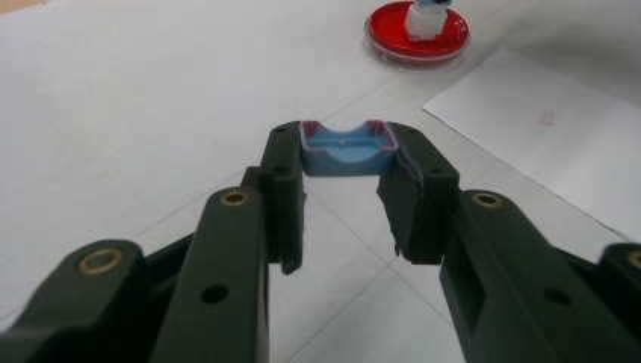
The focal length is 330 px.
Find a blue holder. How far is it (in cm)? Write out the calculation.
Position in the image: (330, 161)
Opposite edges: (303, 148), (396, 148)
Size in pixels = 396 - 303 = 93 px
Real size ≈ 2.9 cm
Depth = focal length * real size / size in pixels = 330 * 2.9 / 93 = 10.3 cm
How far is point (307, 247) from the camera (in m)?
0.15
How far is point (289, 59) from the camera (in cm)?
24.6
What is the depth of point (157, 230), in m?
0.16
